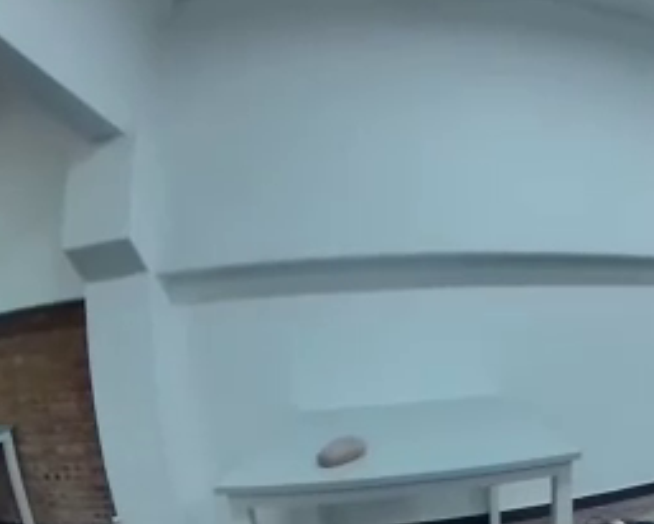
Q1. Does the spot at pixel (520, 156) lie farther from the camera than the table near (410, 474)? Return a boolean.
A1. true

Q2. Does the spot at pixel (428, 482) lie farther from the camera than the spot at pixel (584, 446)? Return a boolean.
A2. false

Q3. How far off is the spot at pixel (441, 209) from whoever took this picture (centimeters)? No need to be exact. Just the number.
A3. 184

